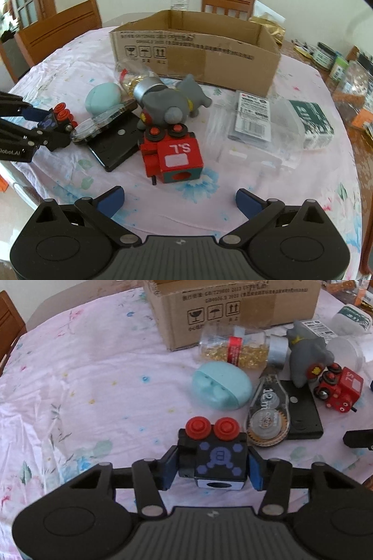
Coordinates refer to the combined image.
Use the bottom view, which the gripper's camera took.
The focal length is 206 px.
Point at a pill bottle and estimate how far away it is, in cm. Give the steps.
Pixel: (236, 350)
Edges: (200, 339), (286, 355)
Apparent size = √((286 − 200)² + (355 − 339)²) = 87 px
Real size ≈ 8.9 cm
Distance = focal length × real size / apparent size = 206 × 8.9 / 87 = 21.1 cm
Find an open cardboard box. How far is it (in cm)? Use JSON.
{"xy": [234, 296], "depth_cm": 21.7}
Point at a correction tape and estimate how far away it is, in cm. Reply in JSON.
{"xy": [265, 413], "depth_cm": 16.9}
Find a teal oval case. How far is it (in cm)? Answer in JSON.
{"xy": [221, 385], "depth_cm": 18.3}
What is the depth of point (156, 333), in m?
0.27
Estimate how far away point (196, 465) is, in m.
0.13
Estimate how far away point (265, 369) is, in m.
0.20
